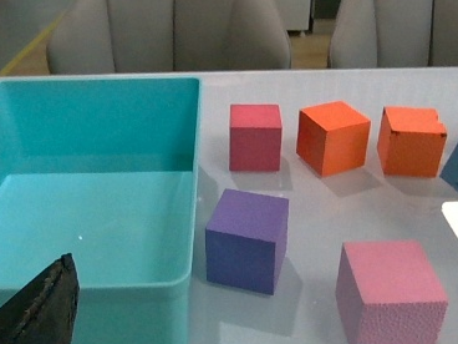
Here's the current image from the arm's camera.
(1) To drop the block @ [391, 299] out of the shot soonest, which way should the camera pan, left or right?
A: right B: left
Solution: B
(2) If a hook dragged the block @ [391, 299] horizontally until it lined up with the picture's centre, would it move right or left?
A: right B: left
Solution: B
